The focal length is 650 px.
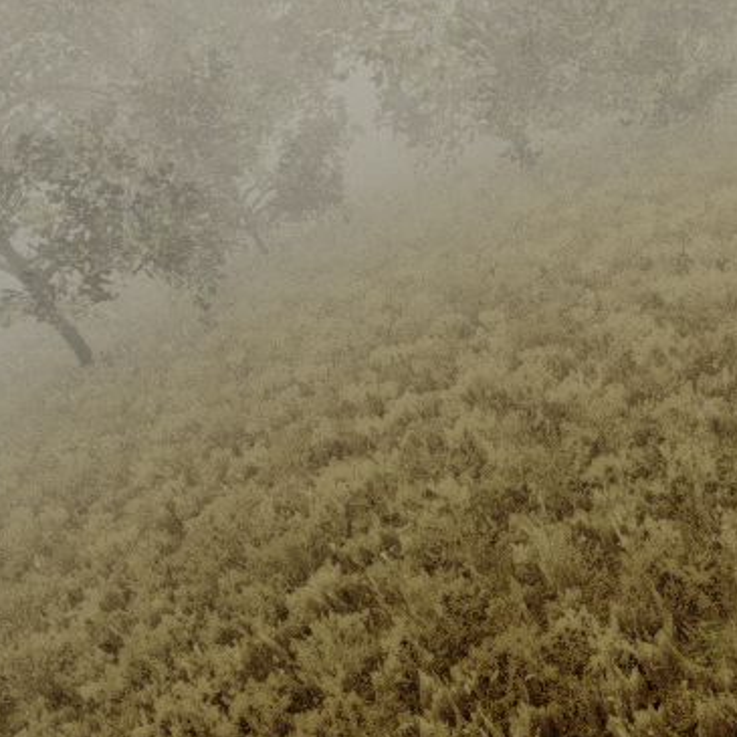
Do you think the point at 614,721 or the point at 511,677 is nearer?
the point at 614,721

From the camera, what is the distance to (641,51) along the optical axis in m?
14.5

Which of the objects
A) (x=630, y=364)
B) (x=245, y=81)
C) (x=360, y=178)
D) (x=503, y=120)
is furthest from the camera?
(x=360, y=178)

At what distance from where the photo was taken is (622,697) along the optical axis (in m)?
3.73

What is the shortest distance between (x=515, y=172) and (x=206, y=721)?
17.9 metres

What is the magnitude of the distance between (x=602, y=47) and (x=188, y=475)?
13215mm

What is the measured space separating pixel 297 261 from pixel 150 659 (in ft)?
53.8

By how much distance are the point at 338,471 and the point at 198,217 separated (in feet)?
41.3

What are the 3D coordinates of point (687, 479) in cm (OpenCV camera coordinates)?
(252, 87, 485)

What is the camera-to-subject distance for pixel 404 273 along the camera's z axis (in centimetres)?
1404

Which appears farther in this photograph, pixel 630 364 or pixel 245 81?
pixel 245 81

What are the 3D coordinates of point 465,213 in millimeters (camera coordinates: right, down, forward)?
(2796, -4396, 18054)

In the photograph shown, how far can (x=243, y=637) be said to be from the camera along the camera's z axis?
19.9ft

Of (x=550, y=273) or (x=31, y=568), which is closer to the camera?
(x=31, y=568)

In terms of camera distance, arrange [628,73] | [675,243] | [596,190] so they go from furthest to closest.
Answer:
[628,73] → [596,190] → [675,243]

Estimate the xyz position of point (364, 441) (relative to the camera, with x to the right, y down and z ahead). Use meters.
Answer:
(-0.02, 0.93, 8.35)

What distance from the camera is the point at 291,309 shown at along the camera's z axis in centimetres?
1598

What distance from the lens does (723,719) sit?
3.40 meters

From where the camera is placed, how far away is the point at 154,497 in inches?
349

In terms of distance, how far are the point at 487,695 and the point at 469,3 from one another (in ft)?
74.5

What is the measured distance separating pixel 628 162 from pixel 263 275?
1141 centimetres

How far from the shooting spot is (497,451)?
20.3 ft

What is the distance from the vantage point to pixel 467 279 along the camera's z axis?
11792 mm
